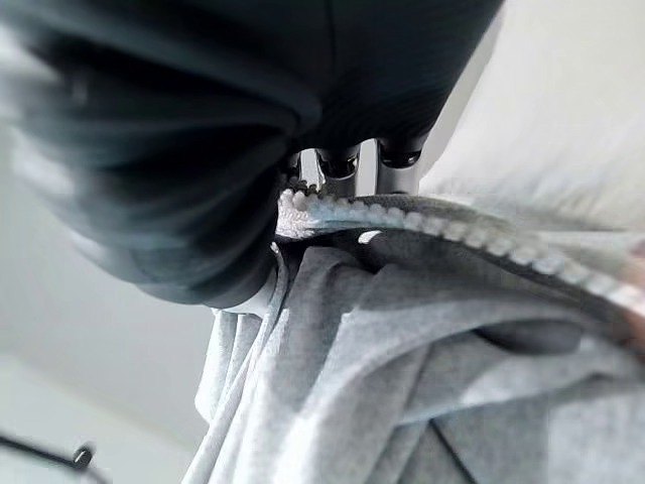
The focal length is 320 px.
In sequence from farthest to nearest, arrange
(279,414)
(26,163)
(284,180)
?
(284,180) → (279,414) → (26,163)

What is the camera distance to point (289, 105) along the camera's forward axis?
6.4cm

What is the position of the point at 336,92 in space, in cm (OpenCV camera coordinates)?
(0.6, -3.6, 7.0)

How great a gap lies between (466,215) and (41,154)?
0.10 metres

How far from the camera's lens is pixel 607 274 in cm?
7.7

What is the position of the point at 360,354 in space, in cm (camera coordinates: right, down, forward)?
(1.4, 2.5, 8.1)

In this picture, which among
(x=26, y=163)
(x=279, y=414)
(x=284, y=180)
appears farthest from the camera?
(x=284, y=180)

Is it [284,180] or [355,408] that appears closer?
[355,408]

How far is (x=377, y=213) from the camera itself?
0.303ft

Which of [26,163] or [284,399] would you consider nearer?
[26,163]

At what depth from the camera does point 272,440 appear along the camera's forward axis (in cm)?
7.9

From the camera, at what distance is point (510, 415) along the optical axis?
7.7 cm

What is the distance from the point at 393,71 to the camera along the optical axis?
68 millimetres

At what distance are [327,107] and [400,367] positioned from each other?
0.07m

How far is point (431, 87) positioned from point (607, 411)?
84 millimetres

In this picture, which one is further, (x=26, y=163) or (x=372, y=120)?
(x=372, y=120)

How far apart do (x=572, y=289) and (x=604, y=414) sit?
0.03 metres

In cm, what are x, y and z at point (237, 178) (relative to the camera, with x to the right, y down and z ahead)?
(-1.4, -1.5, 6.3)

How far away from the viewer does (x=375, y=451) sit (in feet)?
0.24

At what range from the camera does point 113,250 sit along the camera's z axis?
75 millimetres

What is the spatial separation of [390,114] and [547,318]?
0.07m

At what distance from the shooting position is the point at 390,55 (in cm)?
6.3

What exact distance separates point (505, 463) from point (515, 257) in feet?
0.16
